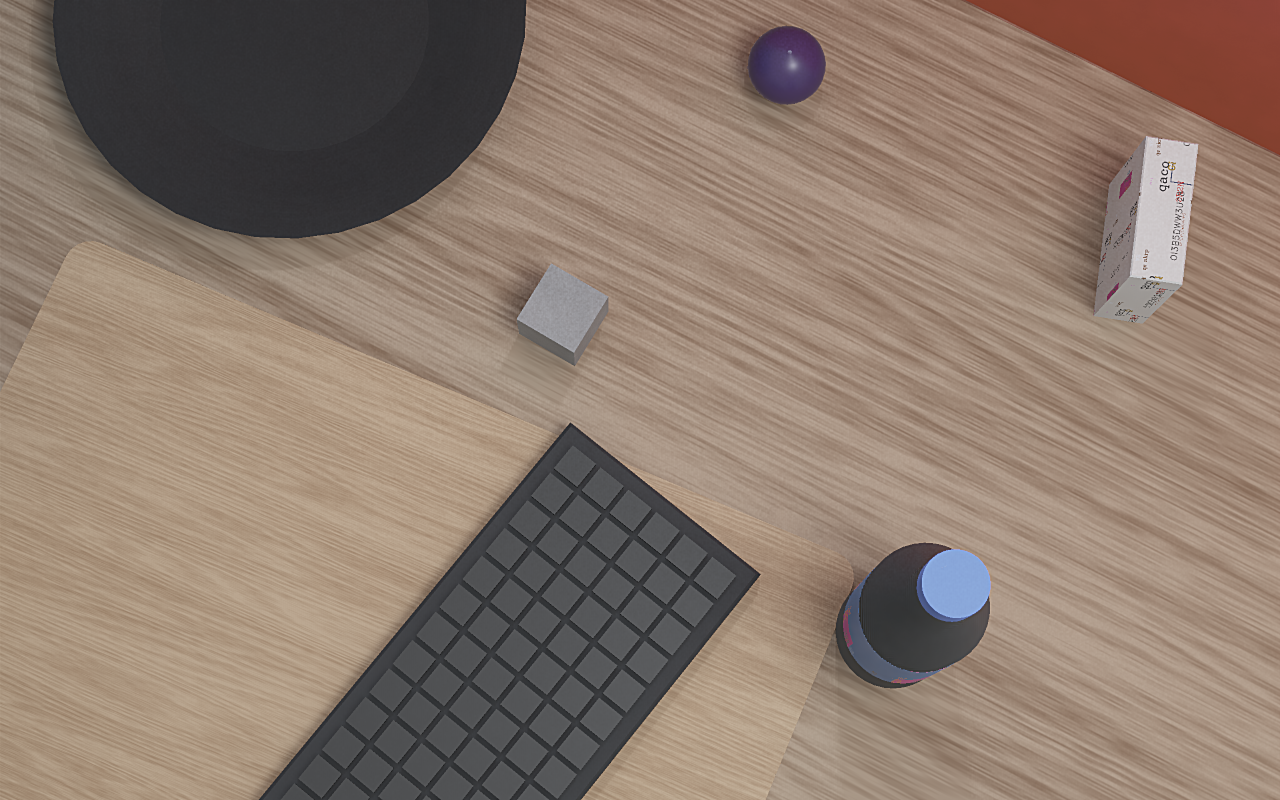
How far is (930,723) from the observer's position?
123.1 cm

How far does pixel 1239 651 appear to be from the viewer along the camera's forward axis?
124.1 centimetres

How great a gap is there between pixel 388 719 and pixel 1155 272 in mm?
458

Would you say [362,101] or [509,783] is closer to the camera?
[509,783]

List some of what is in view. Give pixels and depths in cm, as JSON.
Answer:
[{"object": "bottle", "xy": [914, 615], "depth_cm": 105.6}, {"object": "box", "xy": [1146, 230], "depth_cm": 119.0}]

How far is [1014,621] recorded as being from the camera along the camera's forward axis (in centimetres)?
124.2

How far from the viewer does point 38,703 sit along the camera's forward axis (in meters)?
1.226

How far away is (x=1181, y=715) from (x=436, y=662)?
39.5 cm

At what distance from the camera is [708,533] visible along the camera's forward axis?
1236 mm

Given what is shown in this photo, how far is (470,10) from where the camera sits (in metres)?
1.290

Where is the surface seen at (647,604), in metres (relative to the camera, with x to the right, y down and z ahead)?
(0.004, 0.108, 1.223)

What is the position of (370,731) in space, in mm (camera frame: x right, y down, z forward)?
(-140, 172, 1209)

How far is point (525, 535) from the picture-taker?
1.229 metres

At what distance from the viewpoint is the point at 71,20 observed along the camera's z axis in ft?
4.186

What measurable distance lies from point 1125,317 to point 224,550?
1.648 feet

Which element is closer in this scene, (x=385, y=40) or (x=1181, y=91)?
(x=385, y=40)

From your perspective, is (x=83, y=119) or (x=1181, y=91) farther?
(x=1181, y=91)

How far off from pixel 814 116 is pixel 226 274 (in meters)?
0.336
